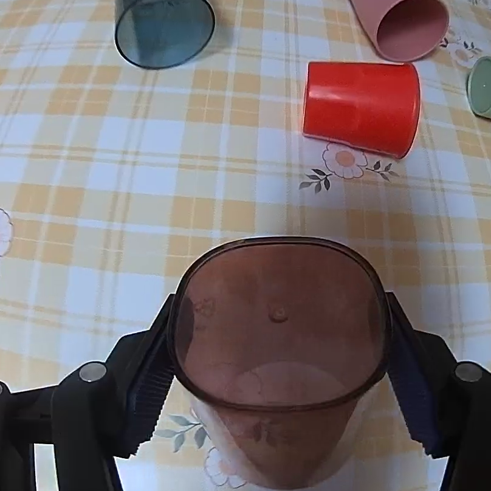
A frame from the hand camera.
**Let me know whether the red cup seen at (358, 104) exceeds 0.028 m in width. (yes/no)**
Yes

**Estimate the distance between the camera and the red cup seen at (358, 104). Answer in m. Leave out the unit.**
0.210

